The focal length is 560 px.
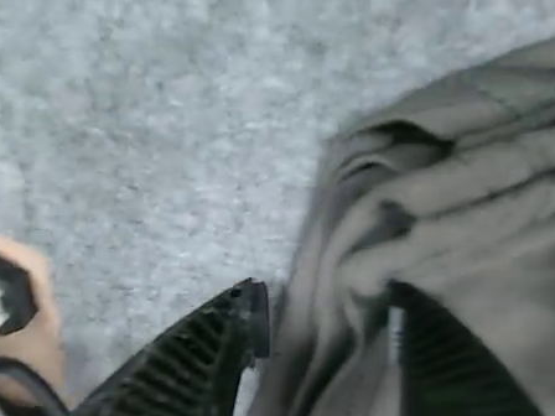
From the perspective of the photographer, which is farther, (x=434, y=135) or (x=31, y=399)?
(x=31, y=399)

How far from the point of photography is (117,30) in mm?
102

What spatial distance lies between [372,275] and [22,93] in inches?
3.01

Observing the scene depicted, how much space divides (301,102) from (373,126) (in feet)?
0.045

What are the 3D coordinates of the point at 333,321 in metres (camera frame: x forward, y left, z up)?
(0.118, -0.012, -0.024)

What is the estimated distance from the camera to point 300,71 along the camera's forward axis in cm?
10.0

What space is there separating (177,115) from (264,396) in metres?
0.071

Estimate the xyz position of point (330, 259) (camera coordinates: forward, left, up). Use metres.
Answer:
(0.112, -0.011, -0.010)

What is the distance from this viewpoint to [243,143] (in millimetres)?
109

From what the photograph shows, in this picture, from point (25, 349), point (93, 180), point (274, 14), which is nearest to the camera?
point (274, 14)

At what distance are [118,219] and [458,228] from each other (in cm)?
7.0

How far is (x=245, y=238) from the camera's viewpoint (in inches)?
4.69

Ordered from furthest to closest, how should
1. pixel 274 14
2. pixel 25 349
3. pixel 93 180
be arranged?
pixel 25 349 → pixel 93 180 → pixel 274 14

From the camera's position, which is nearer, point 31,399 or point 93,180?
point 93,180

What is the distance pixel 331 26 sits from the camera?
95 mm

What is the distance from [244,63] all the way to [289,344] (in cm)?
6.2

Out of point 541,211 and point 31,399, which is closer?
point 541,211

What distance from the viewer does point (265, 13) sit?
96 mm

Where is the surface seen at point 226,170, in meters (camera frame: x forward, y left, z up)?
(0.112, 0.010, 0.007)

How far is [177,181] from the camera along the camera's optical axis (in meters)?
0.115

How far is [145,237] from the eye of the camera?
12.4 cm

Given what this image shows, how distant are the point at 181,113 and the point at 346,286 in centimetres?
4.7

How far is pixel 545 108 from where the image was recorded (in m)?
0.094
